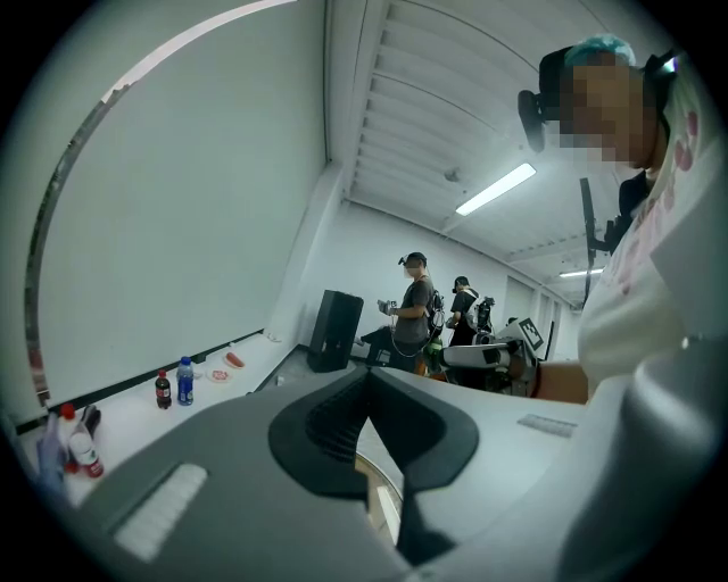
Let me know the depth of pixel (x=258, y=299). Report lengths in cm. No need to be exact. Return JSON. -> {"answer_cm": 128}
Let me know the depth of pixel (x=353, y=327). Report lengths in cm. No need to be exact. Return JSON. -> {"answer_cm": 235}
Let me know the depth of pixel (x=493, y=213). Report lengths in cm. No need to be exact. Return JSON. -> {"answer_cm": 234}
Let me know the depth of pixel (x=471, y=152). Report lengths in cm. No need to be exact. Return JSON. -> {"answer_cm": 148}
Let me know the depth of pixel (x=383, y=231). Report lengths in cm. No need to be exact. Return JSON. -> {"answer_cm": 308}
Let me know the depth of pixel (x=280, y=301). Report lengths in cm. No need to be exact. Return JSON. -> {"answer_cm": 170}
